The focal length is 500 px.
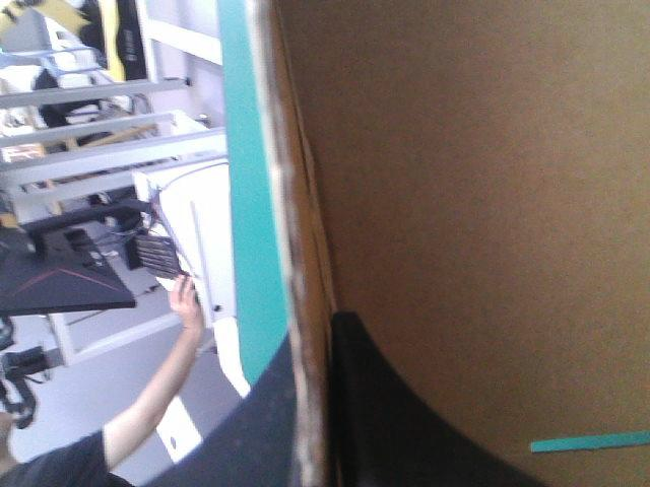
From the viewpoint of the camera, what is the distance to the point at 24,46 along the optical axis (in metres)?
2.987

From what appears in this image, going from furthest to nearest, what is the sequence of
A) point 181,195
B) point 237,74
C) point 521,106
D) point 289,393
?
point 181,195, point 237,74, point 521,106, point 289,393

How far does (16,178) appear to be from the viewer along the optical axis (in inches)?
60.06

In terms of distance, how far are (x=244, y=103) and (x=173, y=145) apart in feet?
4.363

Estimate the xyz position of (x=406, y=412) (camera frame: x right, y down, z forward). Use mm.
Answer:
(13, 29, 76)

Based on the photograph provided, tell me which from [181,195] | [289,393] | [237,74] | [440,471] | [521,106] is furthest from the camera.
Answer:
[181,195]

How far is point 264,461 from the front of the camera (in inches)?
2.49

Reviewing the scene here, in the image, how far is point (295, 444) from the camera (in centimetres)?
6.7

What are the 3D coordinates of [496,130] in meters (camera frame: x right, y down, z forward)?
(0.059, -0.030, 0.170)

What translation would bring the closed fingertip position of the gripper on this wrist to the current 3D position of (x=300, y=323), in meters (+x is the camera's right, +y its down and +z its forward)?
(-0.006, -0.011, -0.021)

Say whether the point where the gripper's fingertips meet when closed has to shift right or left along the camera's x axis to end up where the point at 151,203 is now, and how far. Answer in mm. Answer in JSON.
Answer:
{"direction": "left", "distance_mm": 494}

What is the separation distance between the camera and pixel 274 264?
1.791ft

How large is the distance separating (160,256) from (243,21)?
116.7 centimetres

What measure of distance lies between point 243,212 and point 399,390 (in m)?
0.498

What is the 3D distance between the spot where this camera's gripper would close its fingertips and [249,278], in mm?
500

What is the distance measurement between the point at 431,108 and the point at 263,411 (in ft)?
0.405

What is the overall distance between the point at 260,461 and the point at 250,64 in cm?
43.6

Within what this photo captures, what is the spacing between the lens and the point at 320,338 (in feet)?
0.335

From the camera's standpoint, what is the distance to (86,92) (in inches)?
91.55

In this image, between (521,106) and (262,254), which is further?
(262,254)

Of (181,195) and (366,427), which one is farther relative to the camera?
(181,195)

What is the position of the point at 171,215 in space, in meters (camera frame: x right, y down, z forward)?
(-0.415, -0.008, 1.393)

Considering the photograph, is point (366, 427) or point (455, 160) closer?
point (366, 427)

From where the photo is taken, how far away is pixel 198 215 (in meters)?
1.324

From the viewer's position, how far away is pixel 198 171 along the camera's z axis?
1438 millimetres

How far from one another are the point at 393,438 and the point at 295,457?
0.045ft

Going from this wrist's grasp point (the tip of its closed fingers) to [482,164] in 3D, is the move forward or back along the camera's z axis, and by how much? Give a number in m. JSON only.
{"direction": "forward", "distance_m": 0.050}
